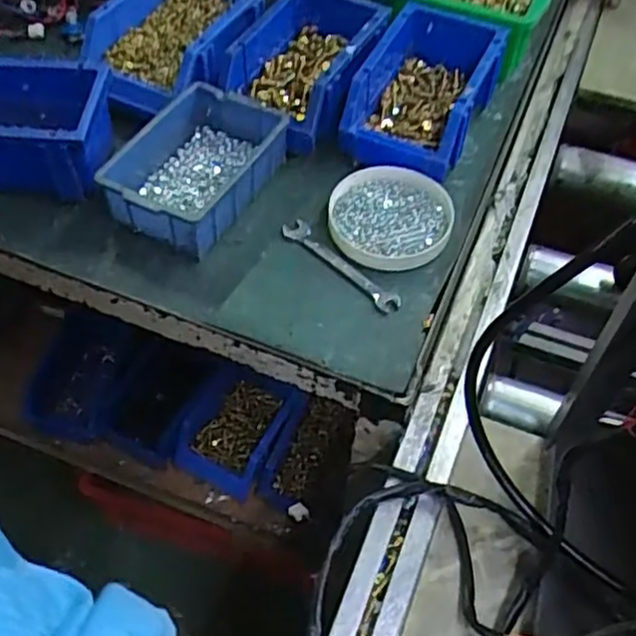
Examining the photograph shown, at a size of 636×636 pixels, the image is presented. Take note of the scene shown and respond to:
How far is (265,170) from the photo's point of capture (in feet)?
2.12

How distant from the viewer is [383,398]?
0.51m

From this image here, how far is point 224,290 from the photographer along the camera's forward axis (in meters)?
0.57

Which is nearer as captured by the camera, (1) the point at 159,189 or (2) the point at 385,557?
(2) the point at 385,557

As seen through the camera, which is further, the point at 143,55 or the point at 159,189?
the point at 143,55

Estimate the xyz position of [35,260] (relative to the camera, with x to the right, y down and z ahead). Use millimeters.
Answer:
(-228, -46, 568)

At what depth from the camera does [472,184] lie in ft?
2.18

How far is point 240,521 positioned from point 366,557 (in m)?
0.44

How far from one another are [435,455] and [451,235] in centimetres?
19.7

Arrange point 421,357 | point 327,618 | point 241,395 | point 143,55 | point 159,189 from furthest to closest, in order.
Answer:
1. point 241,395
2. point 143,55
3. point 159,189
4. point 421,357
5. point 327,618

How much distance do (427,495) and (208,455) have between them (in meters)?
0.47

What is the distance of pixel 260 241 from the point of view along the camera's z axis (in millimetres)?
601

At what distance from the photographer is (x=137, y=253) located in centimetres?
58.2

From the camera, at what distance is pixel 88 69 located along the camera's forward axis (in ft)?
2.04

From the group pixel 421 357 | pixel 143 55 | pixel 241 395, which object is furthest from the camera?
pixel 241 395

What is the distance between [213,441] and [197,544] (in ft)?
0.99

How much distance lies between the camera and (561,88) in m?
0.78

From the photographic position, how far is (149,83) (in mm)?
672

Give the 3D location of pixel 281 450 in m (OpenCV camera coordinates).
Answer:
(-0.045, 0.164, 0.871)

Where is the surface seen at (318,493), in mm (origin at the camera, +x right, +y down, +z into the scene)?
(1, 223, 884)

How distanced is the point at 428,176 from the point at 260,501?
46.3cm

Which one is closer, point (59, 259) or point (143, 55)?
point (59, 259)

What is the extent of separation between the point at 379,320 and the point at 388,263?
0.176ft
